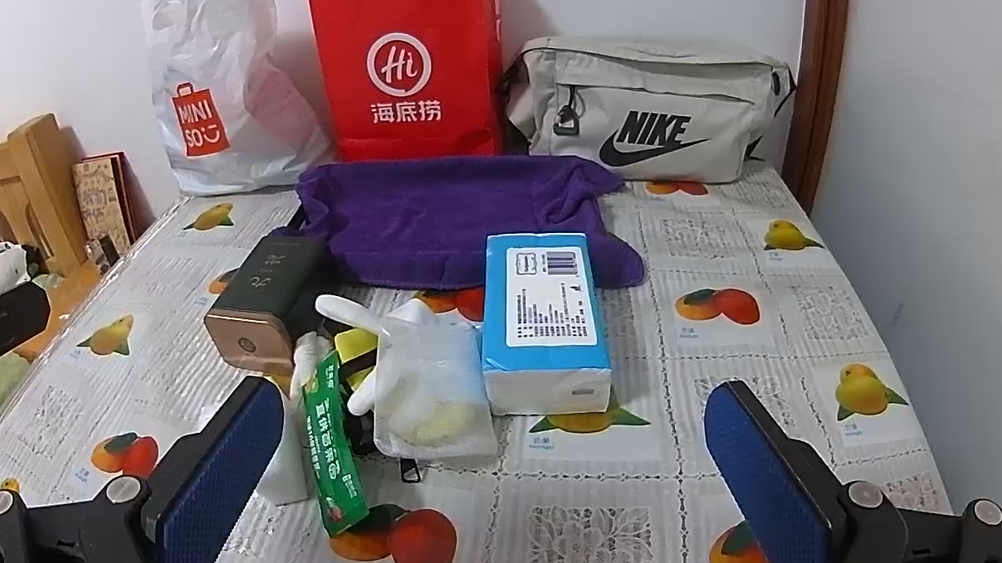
[request] Q: distance between the red paper bag @ (x=408, y=41) and the grey Nike pouch @ (x=647, y=109)? (in m)
[reply] 0.312 meters
[request] What distance is there between the purple towel @ (x=393, y=221) and the white Miniso bag @ (x=237, y=128)? (in m)
[reply] 0.252 meters
[request] What's the z-distance of the blue tissue pack from the camera? (in m)
[reply] 0.349 meters
[request] Do you know how wide the blue tissue pack is? (in m)
[reply] 0.087 meters
